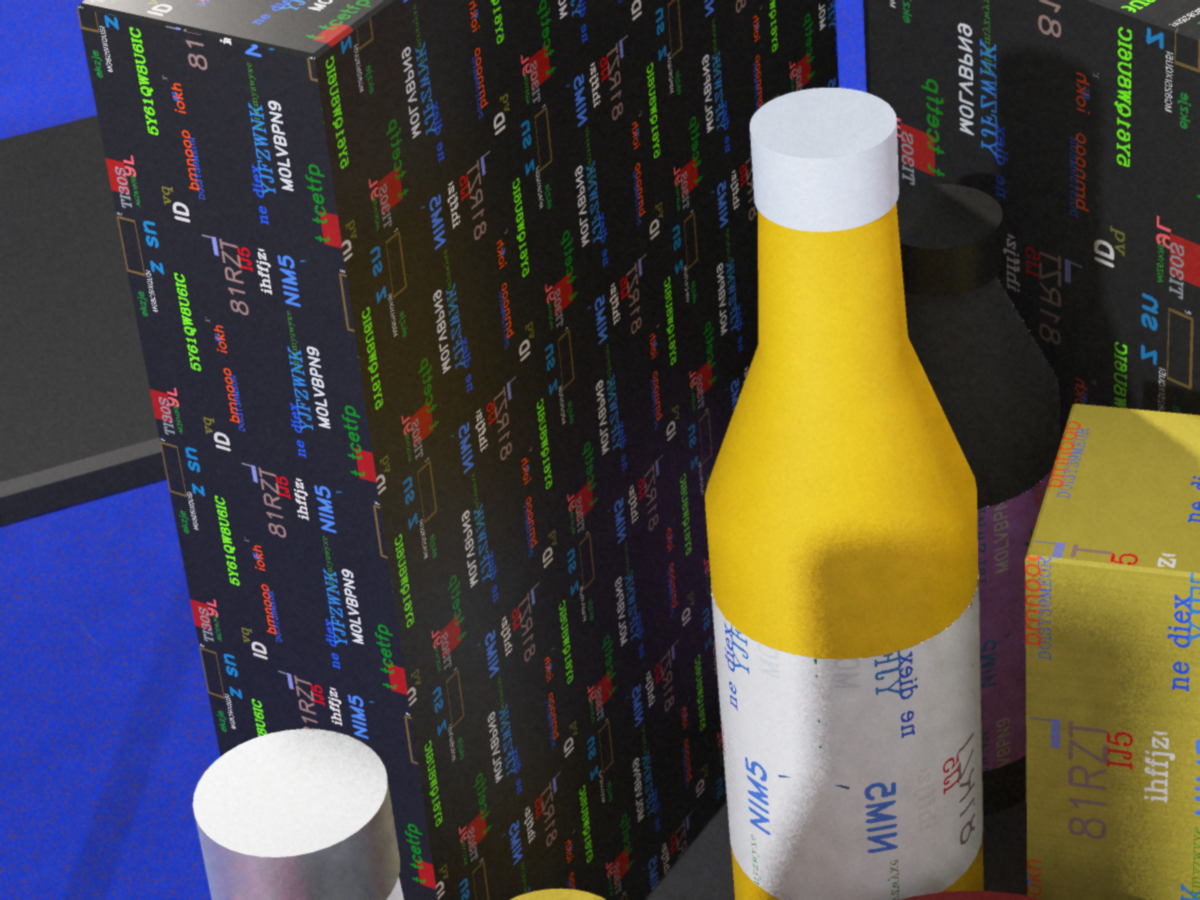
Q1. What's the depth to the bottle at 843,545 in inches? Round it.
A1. 27 in

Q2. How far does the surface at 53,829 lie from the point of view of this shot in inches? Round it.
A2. 90 in

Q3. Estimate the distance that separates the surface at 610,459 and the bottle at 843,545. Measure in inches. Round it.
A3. 3 in

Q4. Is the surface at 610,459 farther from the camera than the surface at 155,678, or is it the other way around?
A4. The surface at 155,678

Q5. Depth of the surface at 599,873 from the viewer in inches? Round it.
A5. 31 in

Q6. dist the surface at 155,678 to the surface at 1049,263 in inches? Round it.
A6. 67 in

